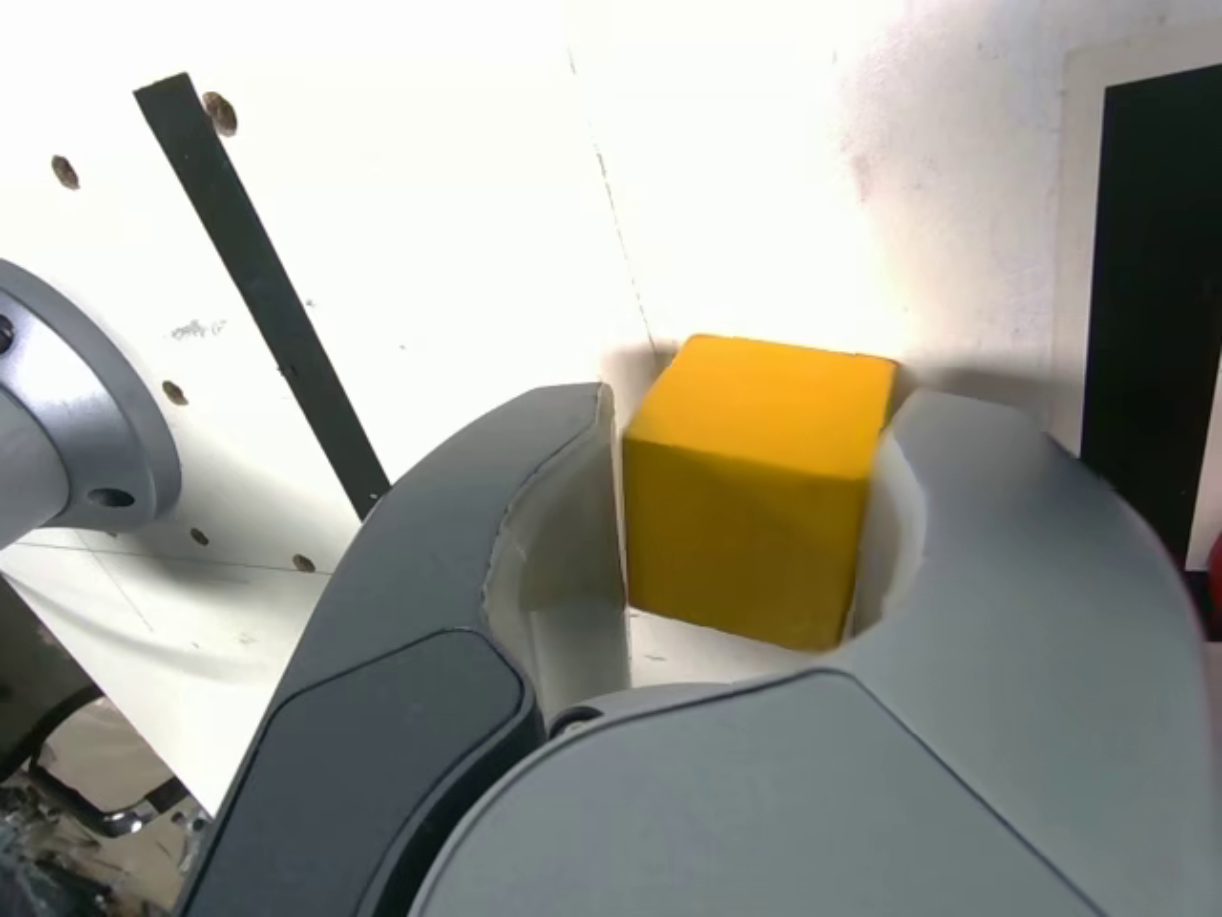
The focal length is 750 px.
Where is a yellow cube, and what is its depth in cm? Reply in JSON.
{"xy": [757, 488], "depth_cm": 11.3}
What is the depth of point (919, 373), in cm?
13.8
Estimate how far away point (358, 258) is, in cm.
17.5
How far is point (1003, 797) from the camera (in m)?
0.05
